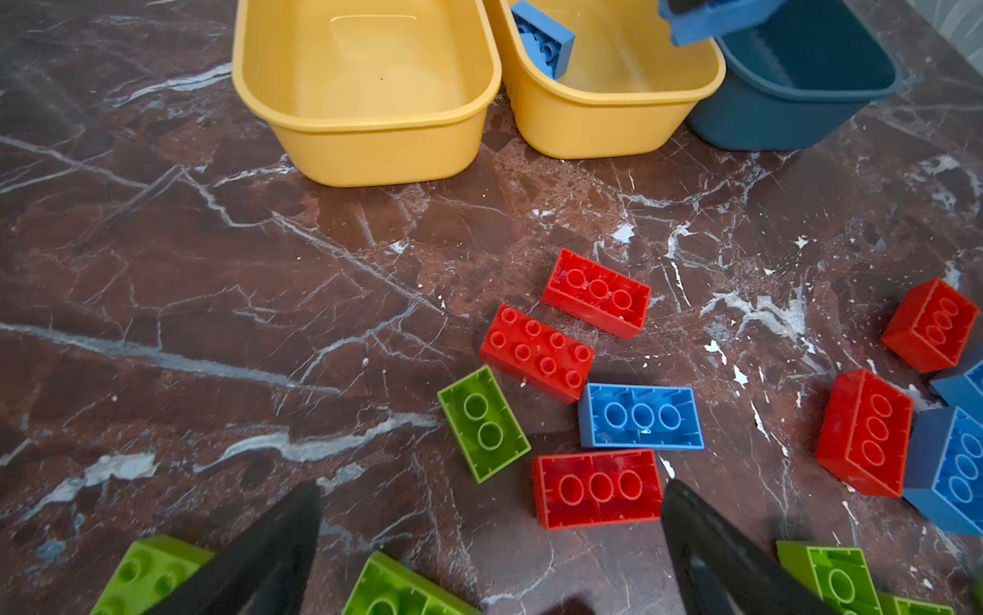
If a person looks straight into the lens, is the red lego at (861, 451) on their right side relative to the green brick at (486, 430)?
no
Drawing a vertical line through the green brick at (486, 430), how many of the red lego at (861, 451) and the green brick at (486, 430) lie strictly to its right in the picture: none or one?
one
